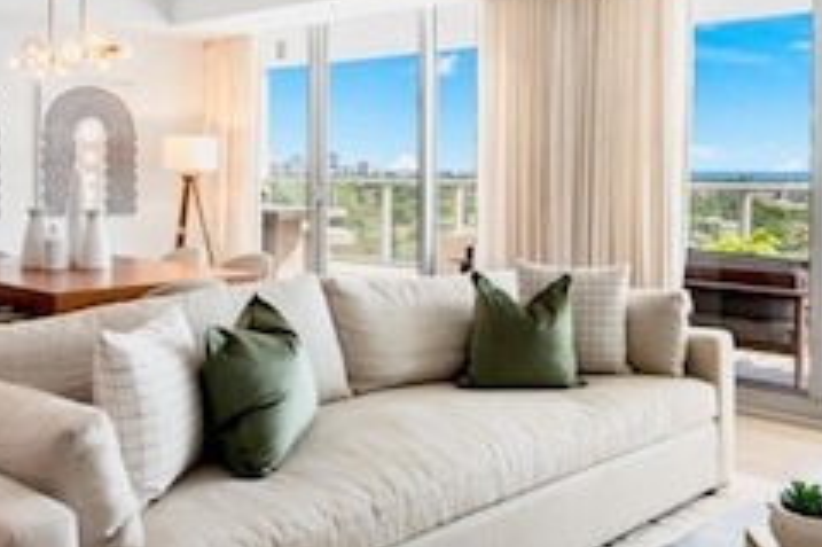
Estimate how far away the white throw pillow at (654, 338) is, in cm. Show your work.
Opposite edges: (658, 289), (658, 376)
True size ≈ 31.8 cm
Apparent size = 376 − 289 = 87 px
Focal length ≈ 1050 px
Depth = focal length × true size ÷ apparent size = 1050 × 31.8 ÷ 87 = 383.8 cm
